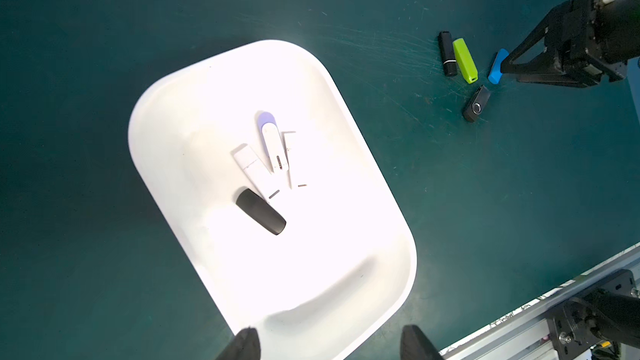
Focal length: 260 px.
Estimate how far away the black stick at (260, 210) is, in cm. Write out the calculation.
Actual span ≈ 5.3 cm
Opposite edges: (240, 194), (283, 229)
Span in the image = sqrt((283 - 240)^2 + (229 - 194)^2) = 55 px
Depth = focal length * actual span / span in the image = 260 * 5.3 / 55 = 25.1 cm
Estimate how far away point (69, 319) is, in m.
0.21
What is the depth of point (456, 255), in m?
0.33
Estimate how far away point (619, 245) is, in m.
0.43
